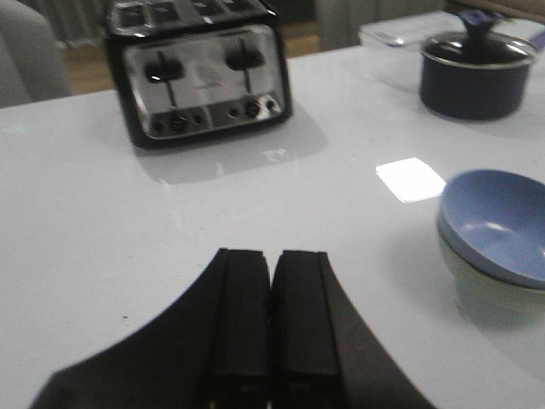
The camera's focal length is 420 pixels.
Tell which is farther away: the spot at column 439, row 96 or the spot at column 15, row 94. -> It would be the spot at column 15, row 94.
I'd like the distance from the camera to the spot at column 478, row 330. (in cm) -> That's 36.4 centimetres.
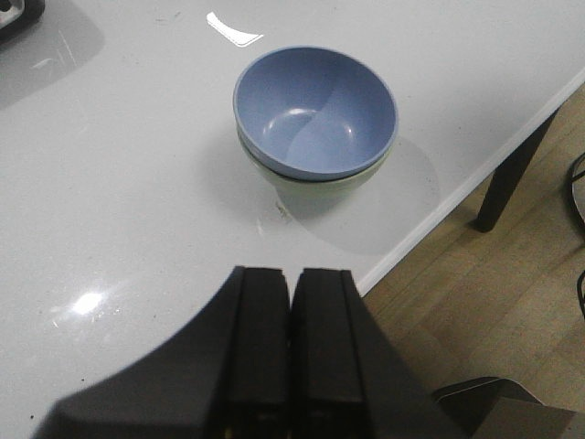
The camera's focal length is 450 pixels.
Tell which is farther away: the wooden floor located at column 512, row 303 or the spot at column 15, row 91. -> It would be the wooden floor located at column 512, row 303.
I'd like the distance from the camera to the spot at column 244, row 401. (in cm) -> That's 7.2 centimetres.
